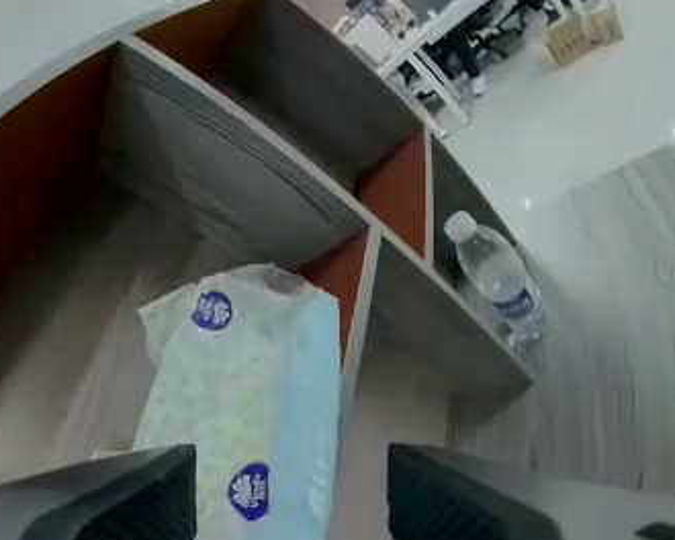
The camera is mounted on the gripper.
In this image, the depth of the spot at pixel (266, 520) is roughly 3.5 inches.
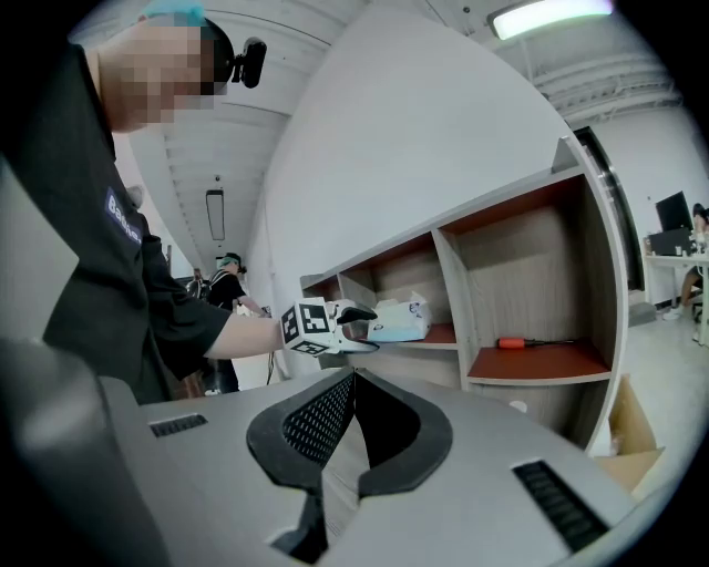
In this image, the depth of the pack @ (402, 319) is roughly 14.2 inches.
